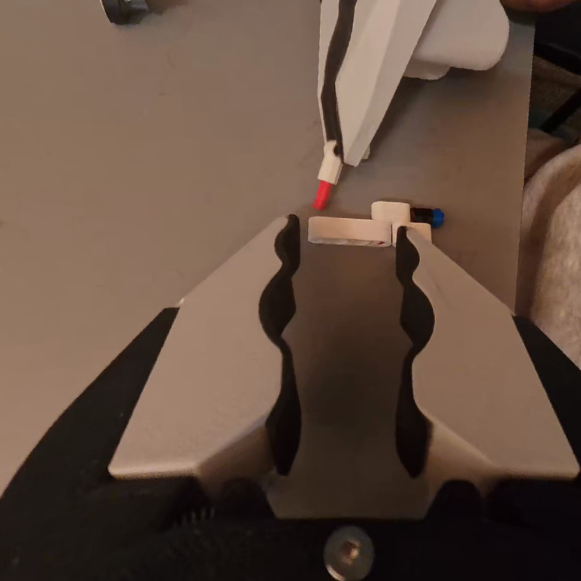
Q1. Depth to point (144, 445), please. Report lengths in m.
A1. around 0.072 m

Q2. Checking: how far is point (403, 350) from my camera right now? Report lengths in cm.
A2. around 15.0 cm

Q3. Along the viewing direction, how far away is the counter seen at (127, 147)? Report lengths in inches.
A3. around 6.5 in

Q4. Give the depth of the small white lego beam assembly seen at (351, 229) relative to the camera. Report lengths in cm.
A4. around 15.6 cm

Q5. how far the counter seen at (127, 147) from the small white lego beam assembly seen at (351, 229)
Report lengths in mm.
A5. around 88 mm

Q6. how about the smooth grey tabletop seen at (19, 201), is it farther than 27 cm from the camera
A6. no

